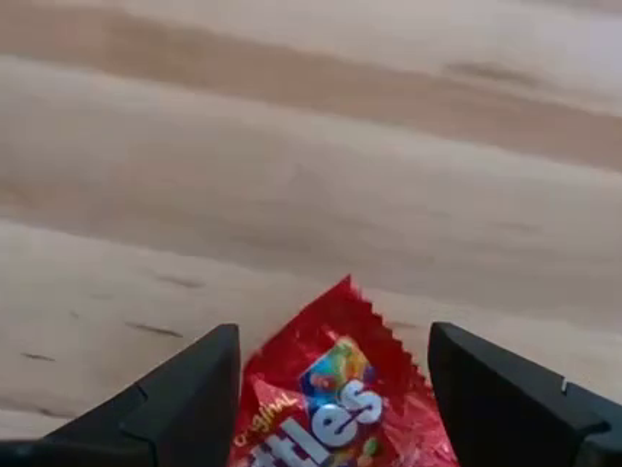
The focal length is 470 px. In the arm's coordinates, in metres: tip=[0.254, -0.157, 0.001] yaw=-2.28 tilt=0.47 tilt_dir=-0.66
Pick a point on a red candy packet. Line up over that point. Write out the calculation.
Red candy packet: pixel (343, 458)
Where the gripper would land: (342, 342)
Offset right in the image ≈ 0.000 m
Offset up in the image ≈ -0.026 m
Image right, in the arm's axes = (cos(yaw), sin(yaw)) = (cos(-2.28), sin(-2.28)) = (-0.651, -0.759)
Image up, in the arm's axes = (-sin(yaw), cos(yaw)) = (0.759, -0.651)
Move = offset right × image right + offset up × image up = 0.000 × (-0.651, -0.759) + (-0.026) × (0.759, -0.651) = (-0.020, 0.017) m
New position = tip + move = (0.254, -0.157) + (-0.020, 0.017) = (0.234, -0.140) m
Distance to move = √((-0.020)² + 0.017²) = 0.026 m
Lined up already (within 0.02 m)? 0.026 ≥ 0.02, so no
